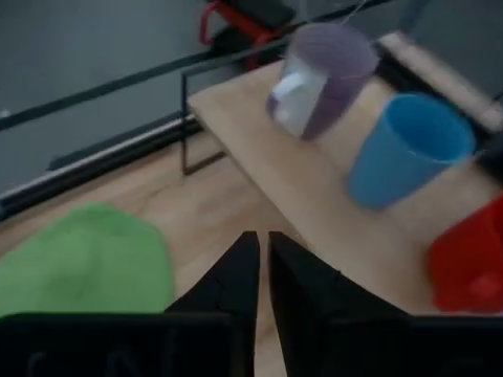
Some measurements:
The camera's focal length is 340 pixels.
In the real world, how wide is the blue cup at [418, 141]? Reply in plain English.
Width-wise, the blue cup at [418, 141] comes in at 72 millimeters.
Which is the more distant of the green cloth at [90, 267] and the blue cup at [418, 141]? Reply in plain English.
As for the green cloth at [90, 267] and the blue cup at [418, 141], the farther away is the green cloth.
What's the length of the vector from the blue cup at [418, 141] to the green cloth at [90, 267]? Reply in plain English.
In the real scene, the blue cup at [418, 141] and the green cloth at [90, 267] are separated by 387 millimeters, point to point.
